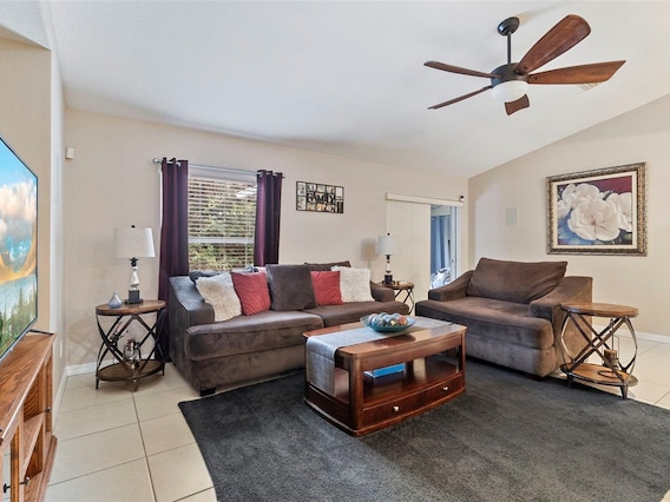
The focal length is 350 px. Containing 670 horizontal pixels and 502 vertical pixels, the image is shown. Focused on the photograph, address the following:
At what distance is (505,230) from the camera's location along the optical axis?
218 inches

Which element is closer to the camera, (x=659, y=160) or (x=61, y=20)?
(x=61, y=20)

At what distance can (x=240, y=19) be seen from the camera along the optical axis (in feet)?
7.38

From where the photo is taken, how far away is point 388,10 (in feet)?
7.59

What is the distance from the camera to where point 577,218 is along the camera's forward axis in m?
4.71

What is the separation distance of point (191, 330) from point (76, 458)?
3.10 feet

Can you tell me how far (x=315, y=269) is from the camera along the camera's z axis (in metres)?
3.99

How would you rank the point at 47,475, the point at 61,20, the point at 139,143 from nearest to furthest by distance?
the point at 47,475
the point at 61,20
the point at 139,143

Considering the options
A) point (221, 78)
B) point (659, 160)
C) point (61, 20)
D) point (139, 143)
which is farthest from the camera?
point (659, 160)

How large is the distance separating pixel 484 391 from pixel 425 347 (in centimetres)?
76

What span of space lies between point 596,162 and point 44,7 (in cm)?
561

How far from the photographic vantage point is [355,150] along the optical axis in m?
4.51

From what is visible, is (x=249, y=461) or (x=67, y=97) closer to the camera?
(x=249, y=461)

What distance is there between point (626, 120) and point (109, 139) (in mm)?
5772

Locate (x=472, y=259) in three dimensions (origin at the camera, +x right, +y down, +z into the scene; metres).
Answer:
(2.36, 0.15, 6.02)

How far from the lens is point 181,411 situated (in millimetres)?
2373

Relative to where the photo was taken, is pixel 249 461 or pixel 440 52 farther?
pixel 440 52

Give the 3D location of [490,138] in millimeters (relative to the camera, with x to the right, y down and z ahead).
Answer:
(2029, -1472, 4579)

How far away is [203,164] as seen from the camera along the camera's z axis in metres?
3.65

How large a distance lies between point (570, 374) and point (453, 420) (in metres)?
1.24

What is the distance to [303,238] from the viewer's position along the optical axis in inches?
171

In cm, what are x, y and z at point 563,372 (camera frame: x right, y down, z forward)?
(195, 104, 299)

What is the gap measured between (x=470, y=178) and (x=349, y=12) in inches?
172
